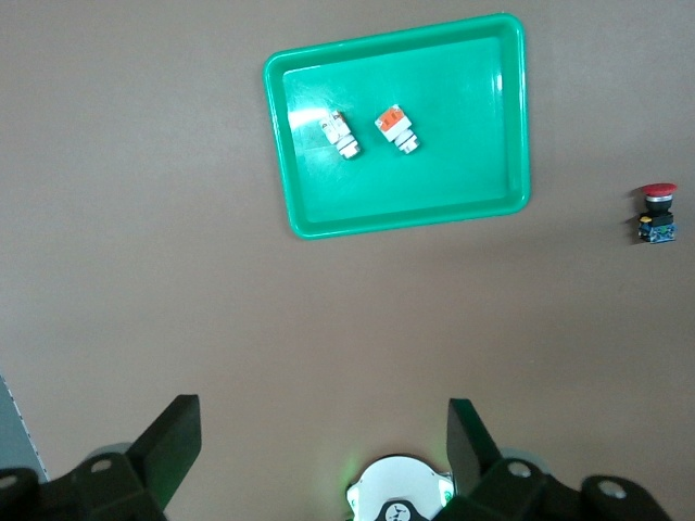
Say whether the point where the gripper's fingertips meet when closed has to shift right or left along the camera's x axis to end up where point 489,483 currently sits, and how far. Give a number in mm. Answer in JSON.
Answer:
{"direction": "right", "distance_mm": 44}

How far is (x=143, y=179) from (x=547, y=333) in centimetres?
66.0

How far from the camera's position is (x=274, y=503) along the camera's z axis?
0.775 meters

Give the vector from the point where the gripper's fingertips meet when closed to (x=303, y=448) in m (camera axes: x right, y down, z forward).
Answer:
(-0.073, 0.262, 0.575)

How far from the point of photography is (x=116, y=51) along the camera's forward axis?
576 millimetres

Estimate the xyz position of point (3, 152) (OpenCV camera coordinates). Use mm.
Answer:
(-518, -168, 623)

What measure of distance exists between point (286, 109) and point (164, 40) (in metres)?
0.188

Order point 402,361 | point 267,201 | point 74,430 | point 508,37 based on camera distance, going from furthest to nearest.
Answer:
point 74,430
point 402,361
point 267,201
point 508,37

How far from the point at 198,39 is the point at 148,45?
71mm

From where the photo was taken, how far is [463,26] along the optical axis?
52.7 cm

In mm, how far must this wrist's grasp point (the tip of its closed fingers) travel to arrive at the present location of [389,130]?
461

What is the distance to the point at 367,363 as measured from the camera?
2.251 ft

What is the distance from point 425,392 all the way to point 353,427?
13.9 cm

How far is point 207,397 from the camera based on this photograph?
0.721 metres

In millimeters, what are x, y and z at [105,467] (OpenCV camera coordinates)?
(-62, 51, 105)

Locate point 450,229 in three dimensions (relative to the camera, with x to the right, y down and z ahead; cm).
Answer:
(14.6, -5.2, 61.9)

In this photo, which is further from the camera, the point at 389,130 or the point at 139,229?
the point at 139,229

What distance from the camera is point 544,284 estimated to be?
634mm

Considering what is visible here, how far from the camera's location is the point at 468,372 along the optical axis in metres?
0.681

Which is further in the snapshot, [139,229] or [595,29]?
[139,229]

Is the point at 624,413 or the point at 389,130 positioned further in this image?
the point at 624,413

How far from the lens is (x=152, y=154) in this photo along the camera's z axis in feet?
2.009

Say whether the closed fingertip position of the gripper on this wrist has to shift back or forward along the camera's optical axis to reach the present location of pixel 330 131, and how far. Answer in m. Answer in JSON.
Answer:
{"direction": "forward", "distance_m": 0.390}

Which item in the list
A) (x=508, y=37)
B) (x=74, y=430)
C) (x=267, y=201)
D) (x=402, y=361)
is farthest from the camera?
(x=74, y=430)

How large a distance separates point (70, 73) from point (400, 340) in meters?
0.620

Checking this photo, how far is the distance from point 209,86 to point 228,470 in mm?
648

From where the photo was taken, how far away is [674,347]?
0.651m
